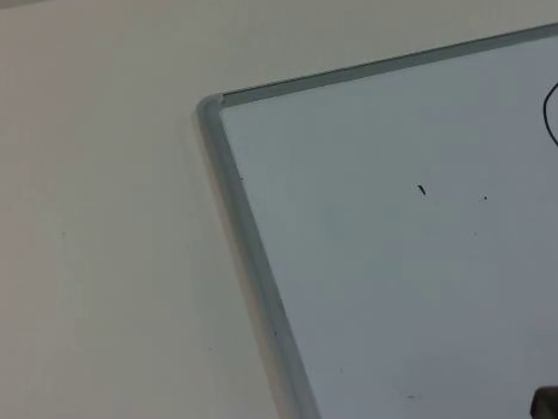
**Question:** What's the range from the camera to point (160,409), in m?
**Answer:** 0.418 metres, roughly.

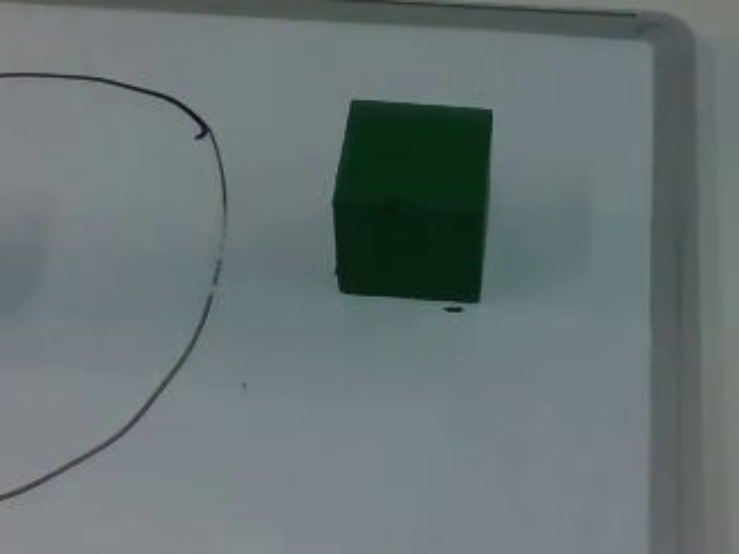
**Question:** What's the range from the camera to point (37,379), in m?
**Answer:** 0.475 metres, roughly.

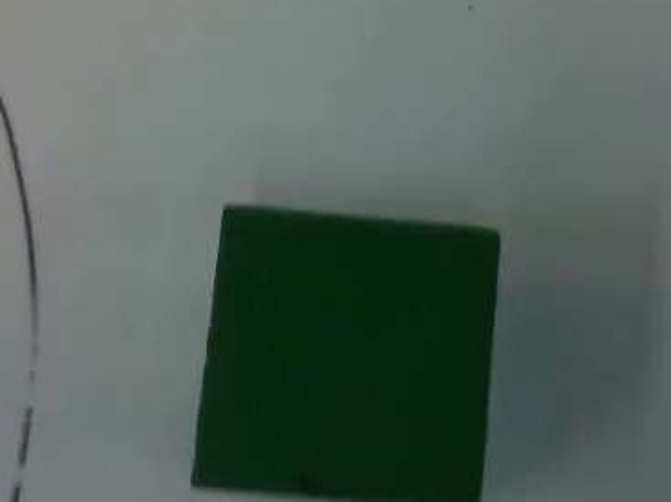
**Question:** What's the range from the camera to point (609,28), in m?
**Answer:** 0.264 metres, roughly.

